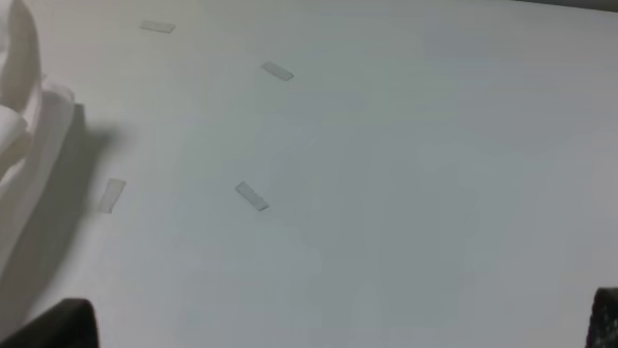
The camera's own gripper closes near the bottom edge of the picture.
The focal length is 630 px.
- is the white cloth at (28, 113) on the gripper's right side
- Nope
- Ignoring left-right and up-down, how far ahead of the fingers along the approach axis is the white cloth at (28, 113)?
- ~11.2 inches
